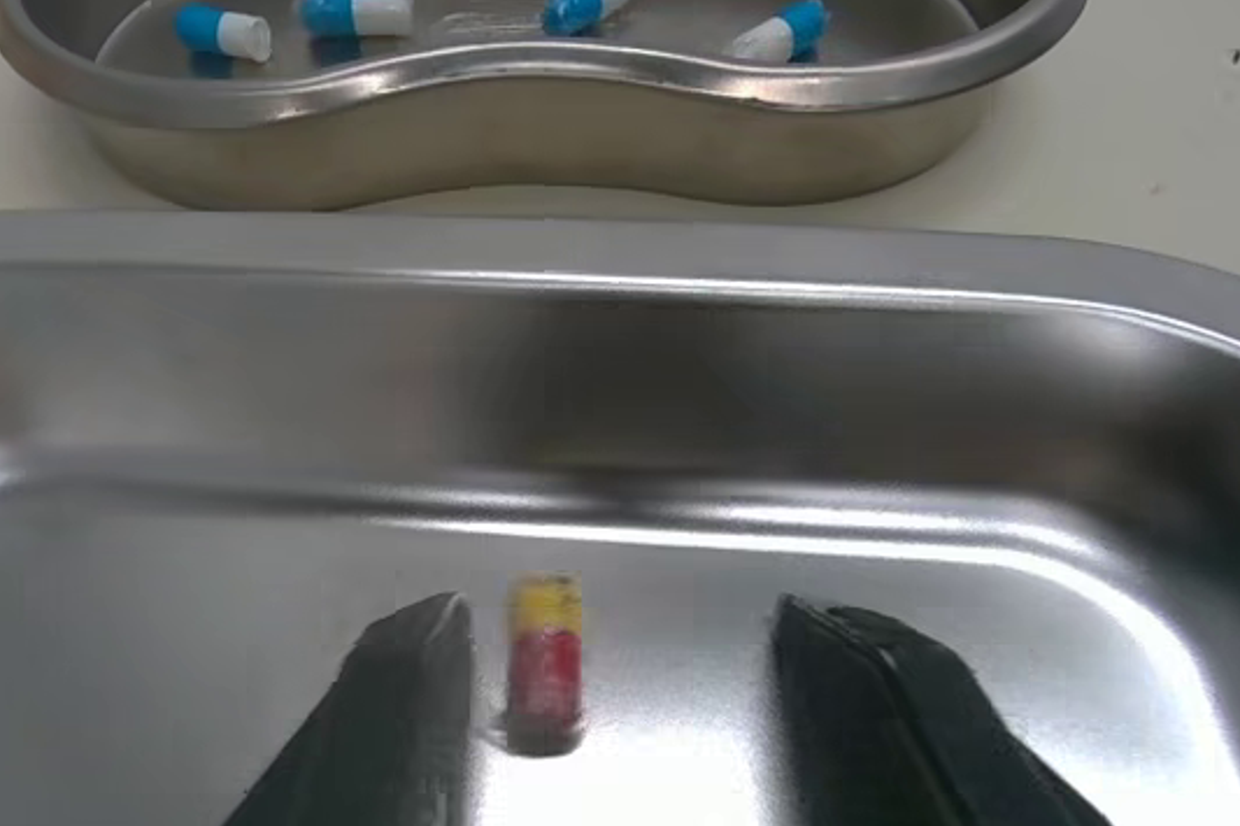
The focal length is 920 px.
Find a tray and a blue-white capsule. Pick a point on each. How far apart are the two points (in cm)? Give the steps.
Tray: at (133, 461), depth ≈ 12.1 cm
Blue-white capsule: at (210, 31), depth ≈ 17.1 cm
Offset in the image plane ≈ 8.6 cm
Depth offset = 17.1 - 12.1 = 5.0 cm
Distance = √(offset in the image plane² + depth offset²) = √(8.6² + 5.0²) = 9.9 cm
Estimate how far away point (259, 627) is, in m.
0.11
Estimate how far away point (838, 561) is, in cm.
10.9
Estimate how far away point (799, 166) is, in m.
0.14
